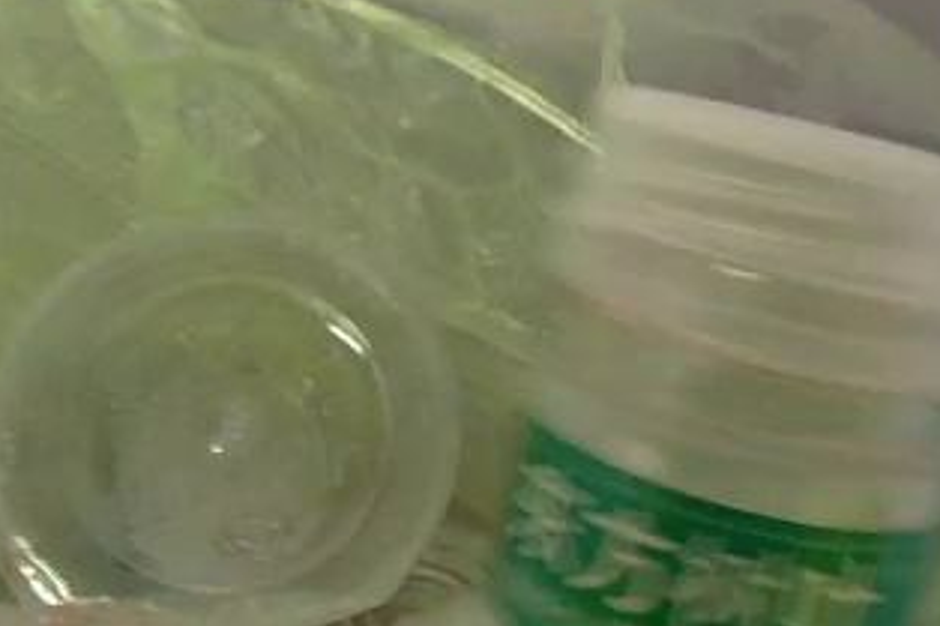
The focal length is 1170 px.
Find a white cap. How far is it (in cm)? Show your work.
Location: (860, 256)
Endpoints: (767, 359), (825, 126)
Size in pixels = √((825 − 767)² + (359 − 126)²) = 240 px
True size ≈ 2.6 cm
Distance = focal length × true size / size in pixels = 1170 × 2.6 / 240 = 12.7 cm
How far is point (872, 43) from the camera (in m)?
0.146
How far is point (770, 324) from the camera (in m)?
0.118
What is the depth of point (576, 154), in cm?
14.0
